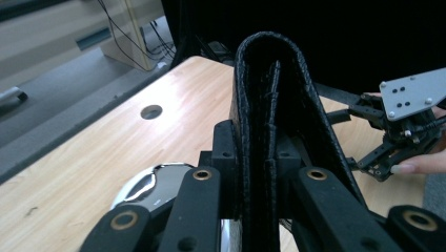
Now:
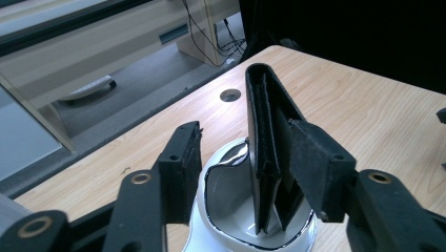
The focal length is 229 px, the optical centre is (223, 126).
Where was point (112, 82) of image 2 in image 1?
[21, 94]
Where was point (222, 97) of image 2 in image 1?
[143, 114]
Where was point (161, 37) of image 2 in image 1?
[78, 42]
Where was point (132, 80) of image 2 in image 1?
[48, 90]
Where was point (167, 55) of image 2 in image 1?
[91, 60]
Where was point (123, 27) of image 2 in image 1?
[27, 32]
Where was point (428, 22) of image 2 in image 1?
[326, 31]
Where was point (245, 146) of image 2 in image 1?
[153, 177]
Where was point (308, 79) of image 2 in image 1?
[226, 90]
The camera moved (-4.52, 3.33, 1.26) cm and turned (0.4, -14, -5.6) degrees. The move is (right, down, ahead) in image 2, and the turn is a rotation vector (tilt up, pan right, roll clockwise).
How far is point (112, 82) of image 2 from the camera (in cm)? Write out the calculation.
Same point in image 1: (21, 94)
Lens distortion: small
Without the rotation = (21, 94) rotated by (-0.4, 14, 5.6) degrees = (107, 86)
Disparity in x = 107 − 112 = -5 px, too small to triangulate
Depth ≈ 175.2 cm
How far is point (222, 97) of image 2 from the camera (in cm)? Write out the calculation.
Same point in image 1: (143, 114)
Lens distortion: small
Without the rotation = (143, 114) rotated by (-0.4, 14, 5.6) degrees = (203, 111)
Disparity in x = 203 − 222 = -19 px
Pixels from centre = 203 − 223 = -20 px
Depth = (focal length × move right − pixels from centre × move ahead) ÷ disparity = (229 × (-4.52) − (-20) × 1.26) ÷ (-19) = (-1035.08 − (-25.2)) ÷ (-19) = -1009.88 ÷ (-19) = 53.2 cm
